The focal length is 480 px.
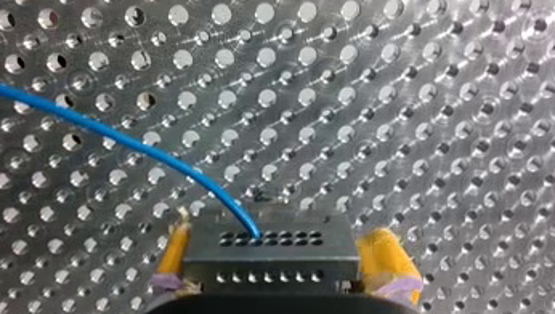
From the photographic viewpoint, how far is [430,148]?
9.97 inches

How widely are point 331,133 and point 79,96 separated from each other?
127 mm

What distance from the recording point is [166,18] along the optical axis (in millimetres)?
228

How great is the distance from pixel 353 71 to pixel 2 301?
0.24 m

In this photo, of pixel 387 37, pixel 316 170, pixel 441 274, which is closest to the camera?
pixel 387 37

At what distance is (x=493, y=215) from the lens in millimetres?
268

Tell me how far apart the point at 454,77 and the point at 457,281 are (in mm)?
122

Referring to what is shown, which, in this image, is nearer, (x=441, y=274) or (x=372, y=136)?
(x=372, y=136)

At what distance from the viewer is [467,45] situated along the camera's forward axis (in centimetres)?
23.5

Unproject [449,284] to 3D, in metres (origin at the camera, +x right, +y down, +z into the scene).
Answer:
(0.102, 0.075, 0.283)

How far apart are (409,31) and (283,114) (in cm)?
7.2

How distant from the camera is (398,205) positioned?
26.5 cm

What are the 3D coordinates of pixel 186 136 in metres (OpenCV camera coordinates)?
(-0.046, -0.010, 0.248)

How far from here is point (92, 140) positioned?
0.811 ft

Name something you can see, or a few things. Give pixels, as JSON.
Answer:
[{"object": "thin blue cable", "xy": [87, 125]}]

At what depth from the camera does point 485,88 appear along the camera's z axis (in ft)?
0.80

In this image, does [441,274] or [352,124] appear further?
[441,274]

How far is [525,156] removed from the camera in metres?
0.26
